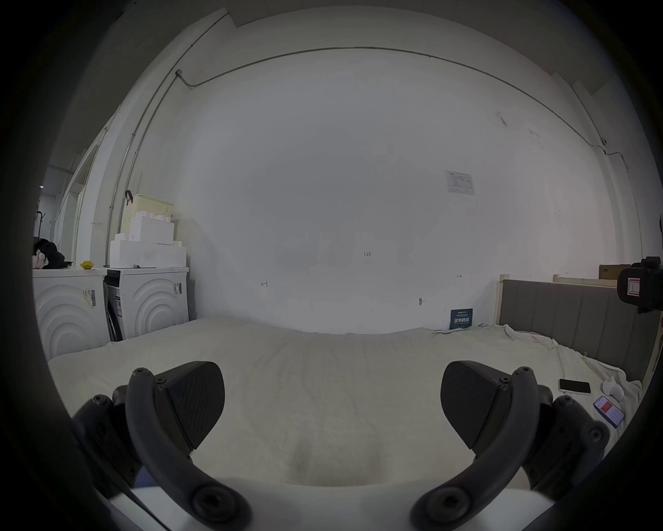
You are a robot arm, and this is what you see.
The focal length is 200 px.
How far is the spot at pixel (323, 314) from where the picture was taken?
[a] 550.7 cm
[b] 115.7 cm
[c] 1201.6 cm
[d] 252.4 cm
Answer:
b
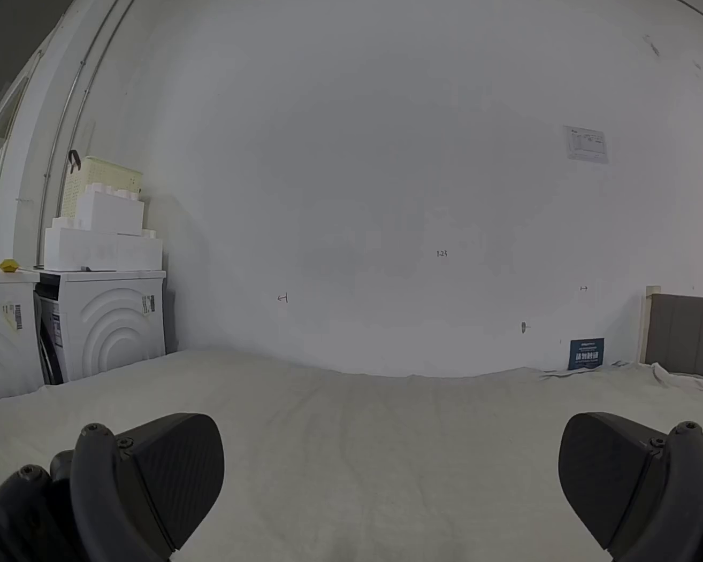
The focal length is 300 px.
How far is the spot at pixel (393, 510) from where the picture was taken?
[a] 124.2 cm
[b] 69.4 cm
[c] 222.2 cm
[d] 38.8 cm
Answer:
d
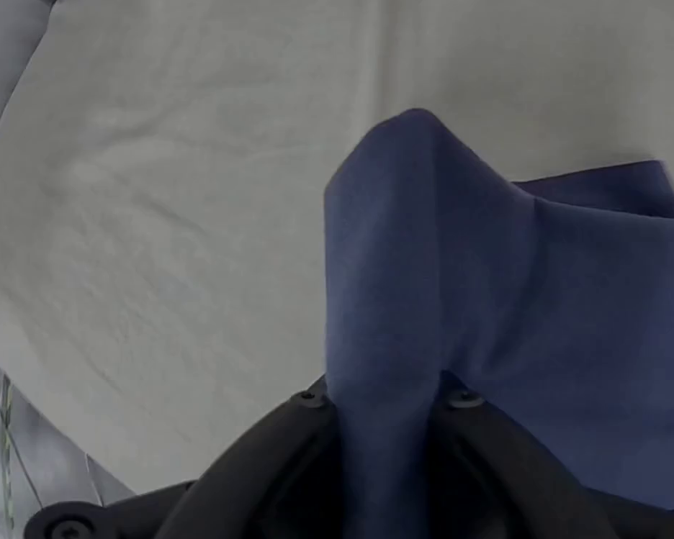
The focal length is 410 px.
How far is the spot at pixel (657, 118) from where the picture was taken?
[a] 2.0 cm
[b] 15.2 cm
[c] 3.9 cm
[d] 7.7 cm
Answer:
b
